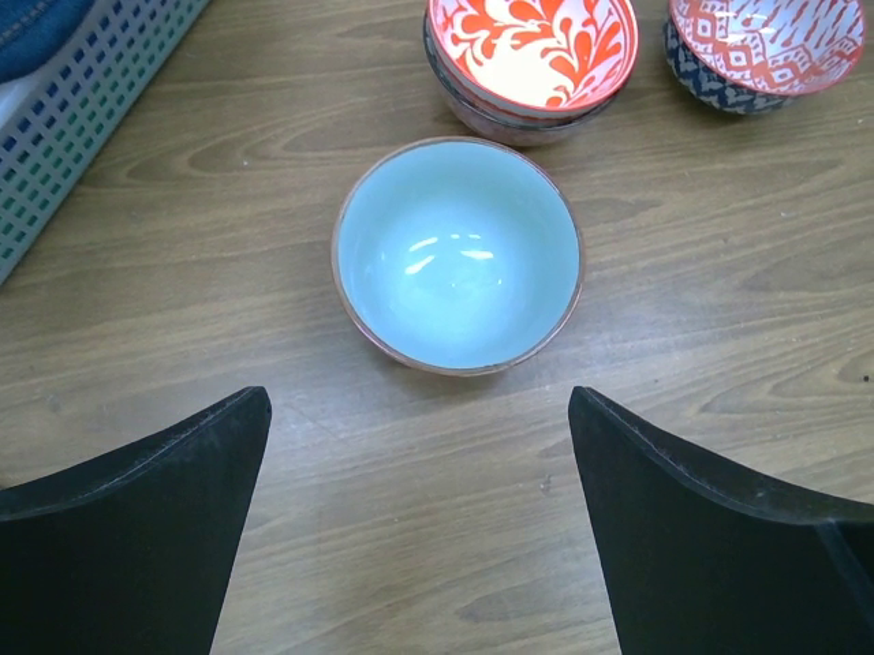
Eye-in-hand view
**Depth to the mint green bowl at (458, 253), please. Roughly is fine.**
About 29cm.

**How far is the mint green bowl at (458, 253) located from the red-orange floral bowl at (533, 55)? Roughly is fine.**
About 14cm.

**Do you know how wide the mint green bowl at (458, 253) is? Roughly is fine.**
About 12cm.

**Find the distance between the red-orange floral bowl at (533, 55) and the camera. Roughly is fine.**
About 32cm.

